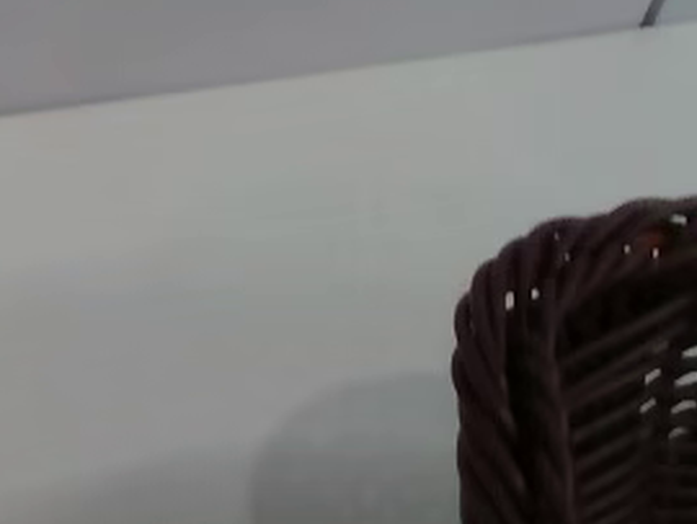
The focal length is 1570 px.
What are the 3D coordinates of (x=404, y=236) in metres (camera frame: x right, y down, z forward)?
(0.014, -0.007, 0.408)

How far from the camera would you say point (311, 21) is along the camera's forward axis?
0.414 m

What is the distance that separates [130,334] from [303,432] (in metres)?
0.048

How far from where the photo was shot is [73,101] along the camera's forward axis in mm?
404

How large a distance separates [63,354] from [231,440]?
4.5 centimetres

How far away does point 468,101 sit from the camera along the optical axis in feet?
1.460

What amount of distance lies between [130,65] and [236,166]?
1.51 inches

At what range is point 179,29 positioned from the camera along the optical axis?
39.7cm

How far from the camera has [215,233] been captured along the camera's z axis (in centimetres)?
39.7

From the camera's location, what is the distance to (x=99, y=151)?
40.3 cm

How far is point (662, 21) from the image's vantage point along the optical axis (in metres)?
0.484

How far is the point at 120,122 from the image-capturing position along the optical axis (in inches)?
16.11

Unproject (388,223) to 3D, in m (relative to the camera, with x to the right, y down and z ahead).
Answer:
(0.010, -0.010, 0.410)

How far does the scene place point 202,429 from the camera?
1.177 feet

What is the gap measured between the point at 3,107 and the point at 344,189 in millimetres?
91

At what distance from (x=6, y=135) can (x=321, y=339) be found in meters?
0.098

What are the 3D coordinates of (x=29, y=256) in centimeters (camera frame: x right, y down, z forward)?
(-7.8, -0.1, 38.1)

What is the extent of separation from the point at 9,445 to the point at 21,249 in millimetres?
57
